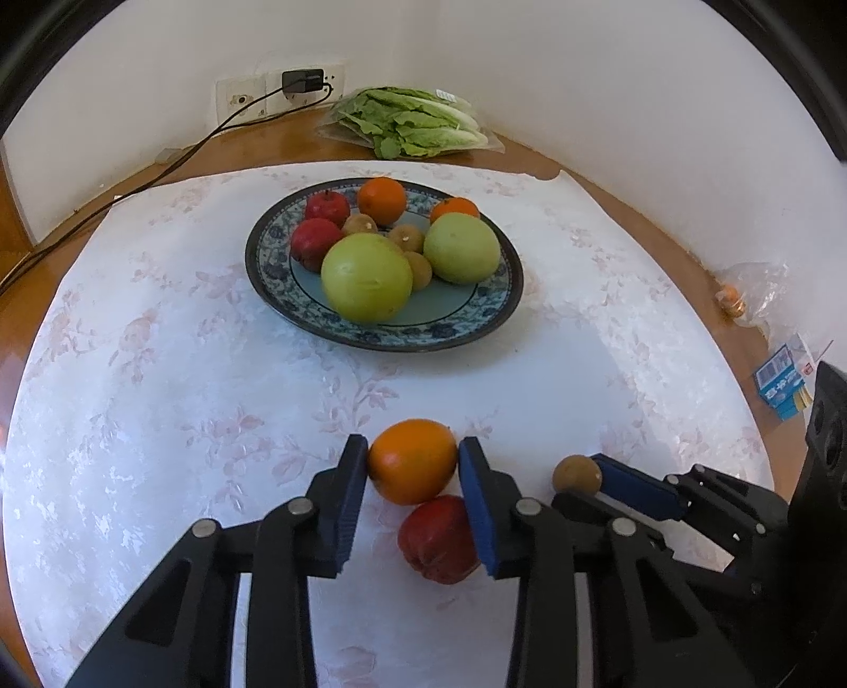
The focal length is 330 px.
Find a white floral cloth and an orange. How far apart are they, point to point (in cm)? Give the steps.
White floral cloth: at (159, 371), depth ≈ 13.4 cm
Orange: at (412, 459), depth ≈ 10.8 cm
Gap across the image ≈ 13.5 cm
Depth gap = 13.4 - 10.8 = 2.6 cm
Distance = √(gap across the image² + depth gap²) = √(13.5² + 2.6²) = 13.7 cm
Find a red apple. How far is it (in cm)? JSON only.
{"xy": [440, 540], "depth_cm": 9.5}
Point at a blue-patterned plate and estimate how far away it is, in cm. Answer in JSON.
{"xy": [297, 297], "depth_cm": 16.6}
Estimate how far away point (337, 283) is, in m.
0.139
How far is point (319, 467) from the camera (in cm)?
12.8
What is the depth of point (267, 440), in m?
0.129
